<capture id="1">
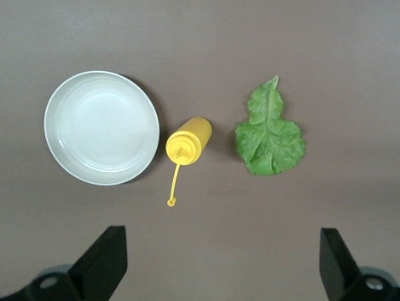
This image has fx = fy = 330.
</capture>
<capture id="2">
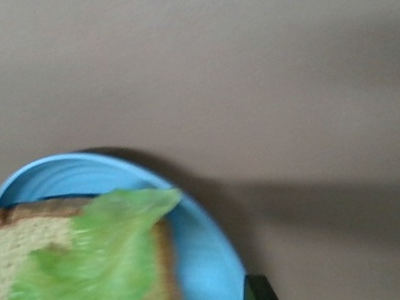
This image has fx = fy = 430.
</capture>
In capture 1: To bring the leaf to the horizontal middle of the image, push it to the left.
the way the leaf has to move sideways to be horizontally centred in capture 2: right.
